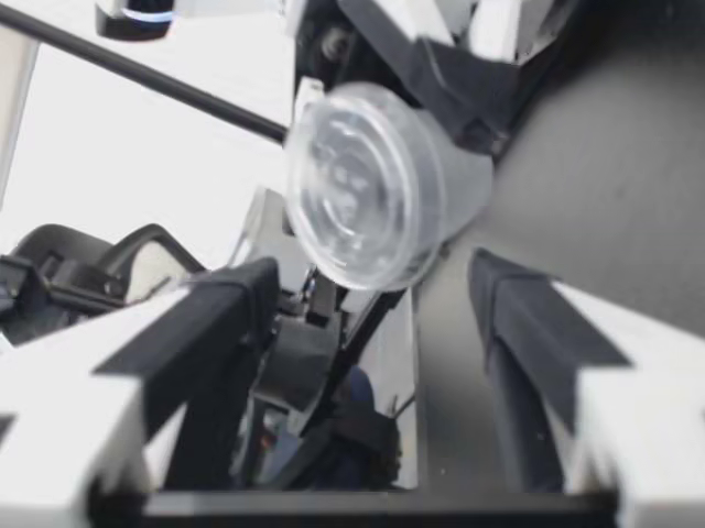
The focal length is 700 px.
Operator: Work out how far the spot at column 680, row 224 is from the camera's viewpoint. Reply in plain English.
Robot: From the lens, the spot at column 680, row 224 is about 33.6 cm away.
Operator: Work out how far the spot at column 282, row 83 is from the camera's viewpoint. Reply in plain English.
Robot: From the lens, the spot at column 282, row 83 is about 88.7 cm away.
Operator: Work out how far the spot at column 655, row 208 is from the camera's viewpoint. Reply in plain English.
Robot: From the lens, the spot at column 655, row 208 is about 36.0 cm away.
Operator: Work out how far the spot at column 62, row 91 is from the camera's viewpoint. Reply in plain English.
Robot: From the lens, the spot at column 62, row 91 is about 202.1 cm away.
Operator: Work out how far the spot at column 579, row 130 is from the camera's viewpoint. Reply in plain English.
Robot: From the lens, the spot at column 579, row 130 is about 48.2 cm away.
Operator: Work out how far the spot at column 412, row 473 is from the camera's viewpoint. Reply in plain English.
Robot: From the lens, the spot at column 412, row 473 is about 51.4 cm away.
Operator: depth of the spot at column 692, row 295
Reply in plain English.
Robot: In this image, the depth of the spot at column 692, row 295 is roughly 30.8 cm.
